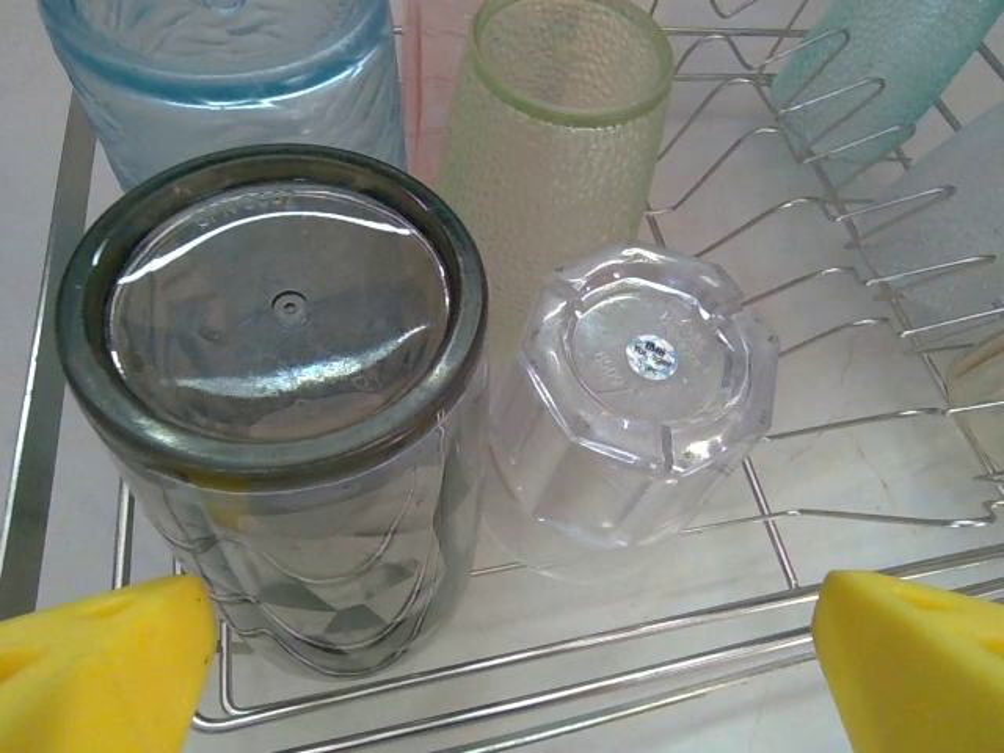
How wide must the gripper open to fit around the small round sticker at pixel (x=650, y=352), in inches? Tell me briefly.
The true width of the small round sticker at pixel (x=650, y=352) is 0.5 in.
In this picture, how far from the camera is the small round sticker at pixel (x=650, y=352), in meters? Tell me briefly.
The small round sticker at pixel (x=650, y=352) appears at a camera distance of 0.156 m.
